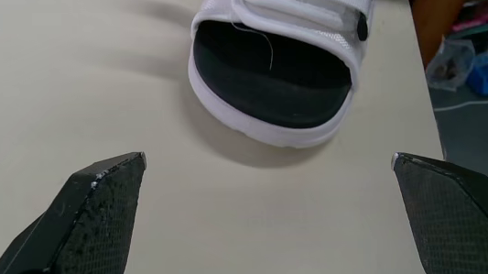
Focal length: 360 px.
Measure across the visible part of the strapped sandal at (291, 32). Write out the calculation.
True span ≈ 8.8 cm
Endpoints: (191, 32), (368, 32)
Span in pixels = 368 - 191 = 177 px
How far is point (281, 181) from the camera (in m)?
0.167
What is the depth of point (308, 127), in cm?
17.0
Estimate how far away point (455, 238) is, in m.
0.073
